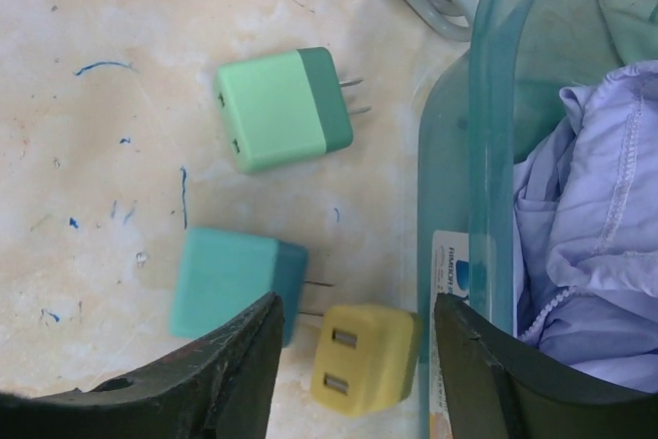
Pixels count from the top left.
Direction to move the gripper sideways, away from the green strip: right.
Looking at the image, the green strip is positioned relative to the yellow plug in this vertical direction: up.
